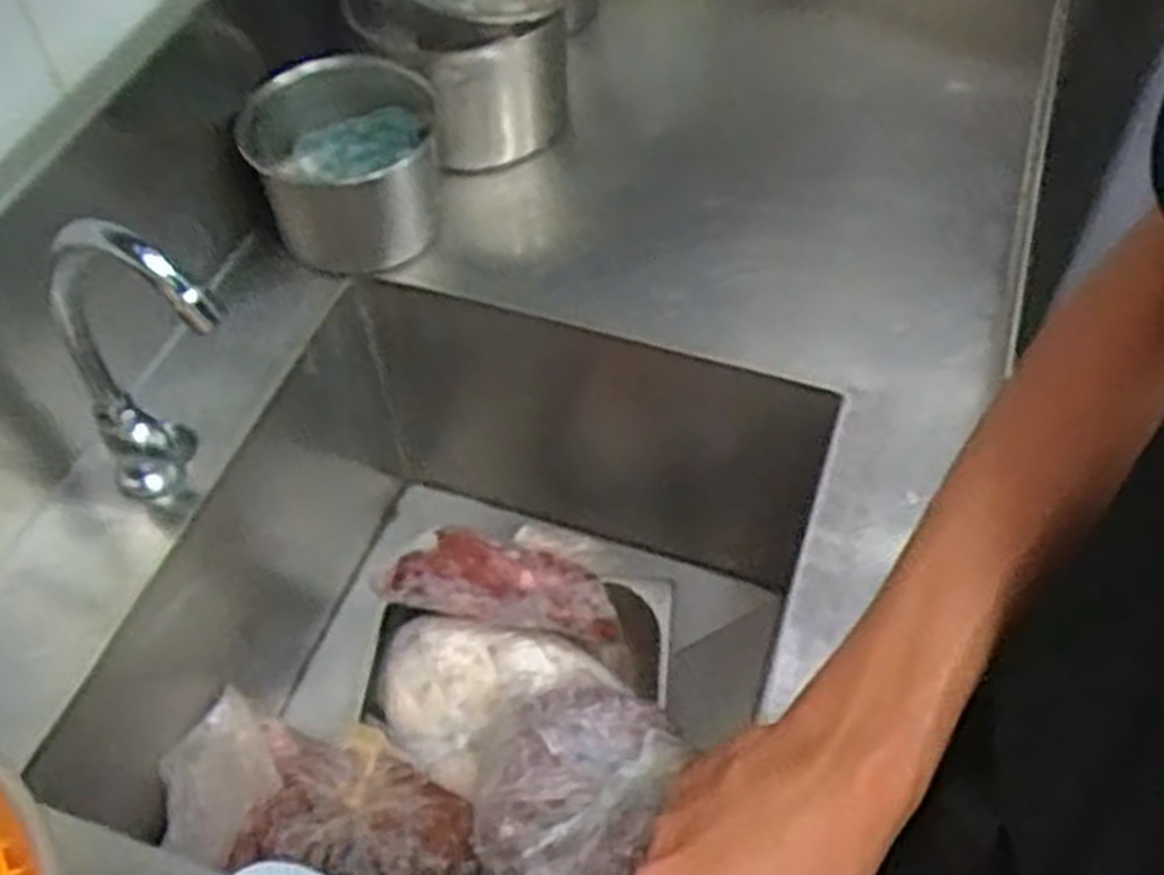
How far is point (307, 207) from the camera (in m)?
0.85
